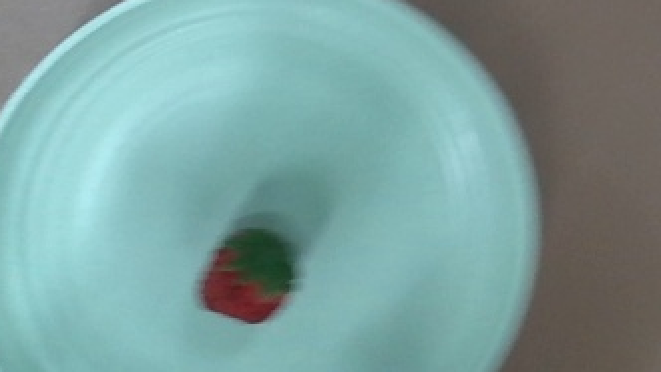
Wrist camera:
**Question:** Does the berry measure wider than 2.6 in across?
**Answer:** Nope

**Question:** How far from the camera would you say the plate is in inches?
**Answer:** Around 10.5 in.

**Question:** Report the depth value at the berry. [inches]
**Answer:** Maybe 10.3 in.

